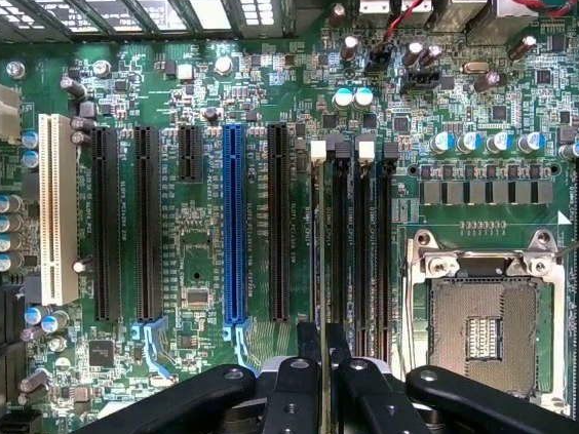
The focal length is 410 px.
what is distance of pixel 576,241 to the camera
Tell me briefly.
Pixel 576,241 is at a depth of 6.9 inches.
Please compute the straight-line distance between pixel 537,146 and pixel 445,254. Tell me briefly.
distance from pixel 537,146 to pixel 445,254 is roughly 2.5 inches
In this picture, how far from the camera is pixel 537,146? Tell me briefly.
Pixel 537,146 is at a depth of 7.1 inches.
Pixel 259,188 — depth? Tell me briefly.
In camera coordinates, pixel 259,188 has a depth of 7.5 inches.
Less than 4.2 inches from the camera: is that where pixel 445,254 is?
No
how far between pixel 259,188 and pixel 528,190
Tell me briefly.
As the crow flies, pixel 259,188 to pixel 528,190 is 4.9 inches.
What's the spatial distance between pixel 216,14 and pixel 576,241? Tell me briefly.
A straight line from pixel 216,14 to pixel 576,241 would be 7.3 inches long.
